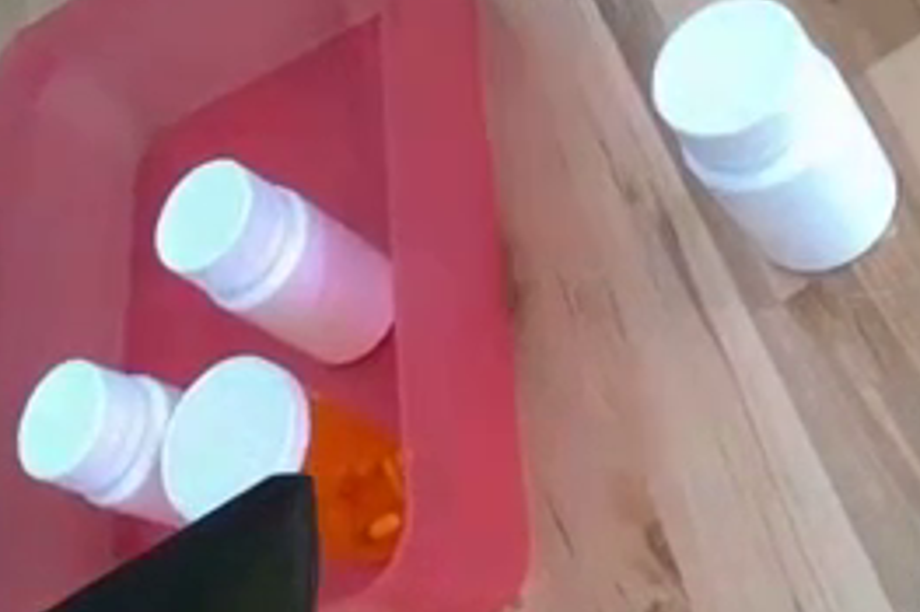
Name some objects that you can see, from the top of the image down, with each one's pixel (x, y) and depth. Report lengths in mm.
1. white pill bottle: [267, 257], 319 mm
2. orange pill bottle: [246, 421], 290 mm
3. white pill bottle: [96, 431], 315 mm

